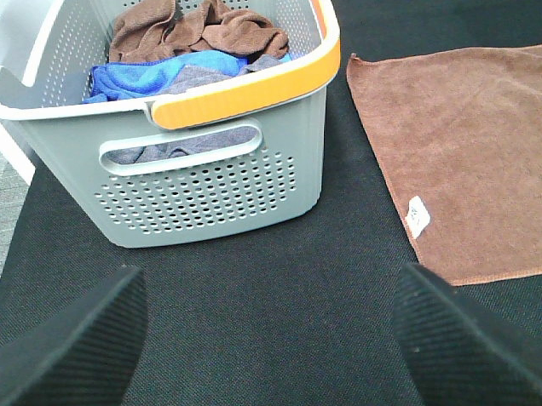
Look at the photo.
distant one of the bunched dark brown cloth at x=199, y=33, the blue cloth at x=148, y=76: The bunched dark brown cloth.
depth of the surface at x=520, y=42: 57.2cm.
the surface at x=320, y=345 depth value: 35.5cm.
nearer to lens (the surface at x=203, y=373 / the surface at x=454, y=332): The surface at x=454, y=332.
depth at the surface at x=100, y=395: 9.3cm.
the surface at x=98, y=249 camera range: 43.4cm.
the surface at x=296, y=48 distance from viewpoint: 49.7cm.
